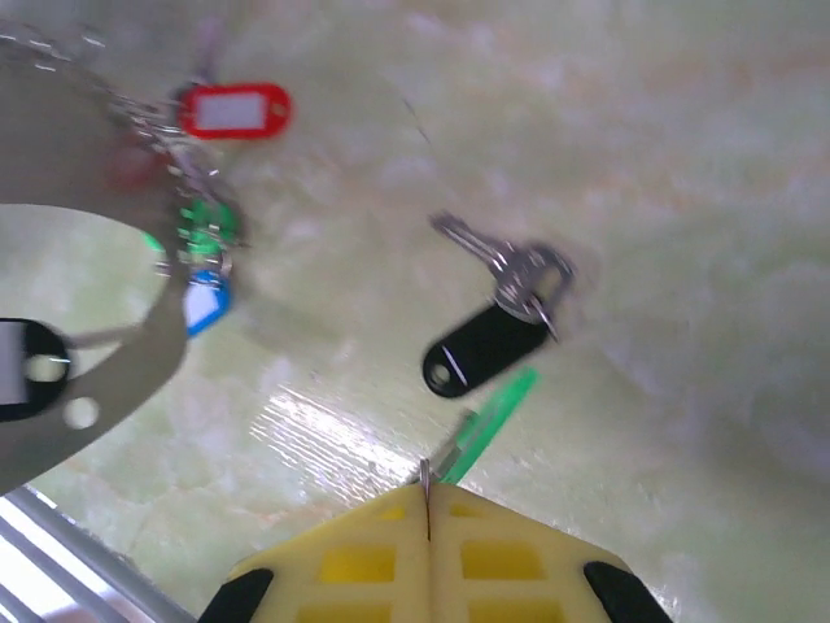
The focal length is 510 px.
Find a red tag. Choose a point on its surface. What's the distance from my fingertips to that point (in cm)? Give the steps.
Where the fingertips would meet: pixel (428, 510), depth ≈ 9.3 cm
Red tag: pixel (235, 112), depth ≈ 21.1 cm
Forward = object depth - fingertip depth = 21.1 - 9.3 = 11.8 cm
Right of the fingertips ≈ -7.9 cm
Down from the fingertips ≈ -12.1 cm
Distance = sqrt(forward^2 + right^2 + down^2) = sqrt(11.8^2 + (-7.9)^2 + (-12.1)^2) = 18.7 cm
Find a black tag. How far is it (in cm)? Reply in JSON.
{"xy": [484, 348], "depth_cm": 17.2}
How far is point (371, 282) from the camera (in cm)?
19.0
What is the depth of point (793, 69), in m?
0.148
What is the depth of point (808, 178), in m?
0.145
